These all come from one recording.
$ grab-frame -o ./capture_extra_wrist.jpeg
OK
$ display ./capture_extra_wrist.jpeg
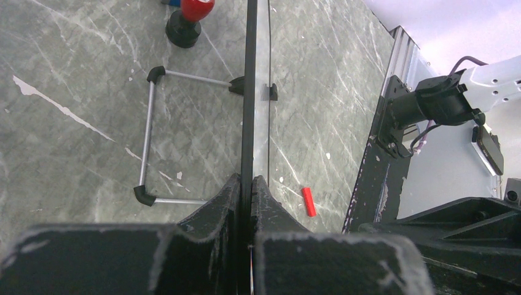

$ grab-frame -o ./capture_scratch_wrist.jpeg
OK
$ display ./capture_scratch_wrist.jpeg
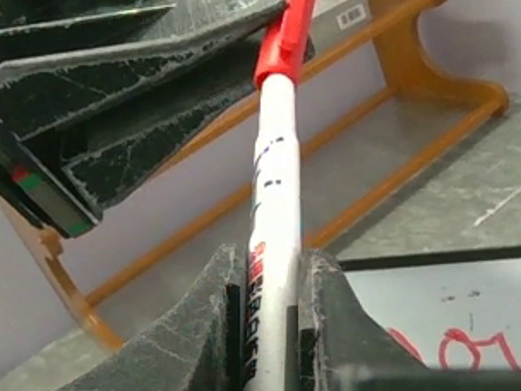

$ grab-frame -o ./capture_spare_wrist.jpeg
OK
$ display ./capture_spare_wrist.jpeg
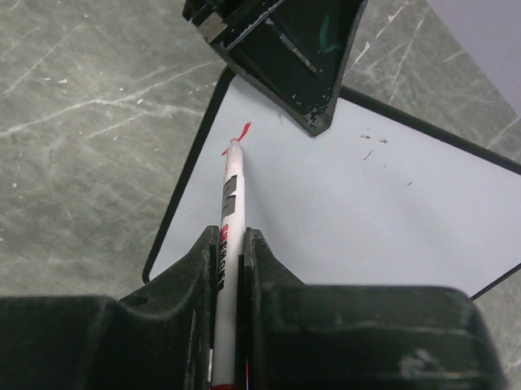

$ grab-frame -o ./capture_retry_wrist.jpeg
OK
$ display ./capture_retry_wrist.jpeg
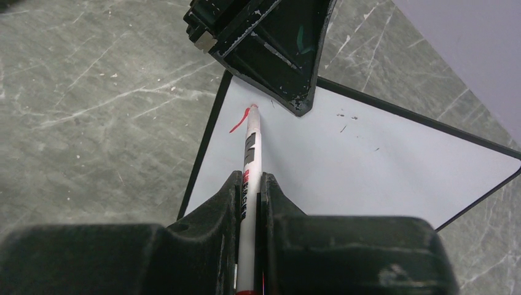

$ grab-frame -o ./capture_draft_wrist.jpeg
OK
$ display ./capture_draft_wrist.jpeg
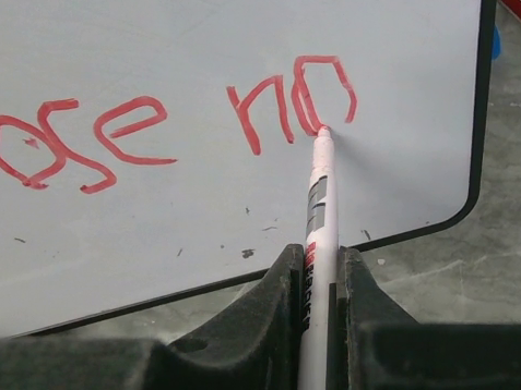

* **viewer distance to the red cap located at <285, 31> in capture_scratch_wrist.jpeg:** 0.190 meters
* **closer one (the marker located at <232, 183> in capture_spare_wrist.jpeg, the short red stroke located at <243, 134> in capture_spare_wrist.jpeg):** the marker
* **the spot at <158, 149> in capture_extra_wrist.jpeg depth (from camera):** 0.292 meters
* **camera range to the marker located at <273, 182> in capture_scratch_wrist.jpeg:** 0.156 meters
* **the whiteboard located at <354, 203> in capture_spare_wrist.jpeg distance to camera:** 0.248 meters
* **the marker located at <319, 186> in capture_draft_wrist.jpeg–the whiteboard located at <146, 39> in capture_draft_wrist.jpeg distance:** 0.073 meters
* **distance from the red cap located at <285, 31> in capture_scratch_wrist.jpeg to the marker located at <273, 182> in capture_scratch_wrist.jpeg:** 0.052 meters
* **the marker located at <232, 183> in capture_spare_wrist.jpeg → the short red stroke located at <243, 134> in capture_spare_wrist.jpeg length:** 0.054 meters
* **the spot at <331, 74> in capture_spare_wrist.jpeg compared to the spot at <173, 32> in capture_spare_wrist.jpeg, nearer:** the spot at <331, 74> in capture_spare_wrist.jpeg
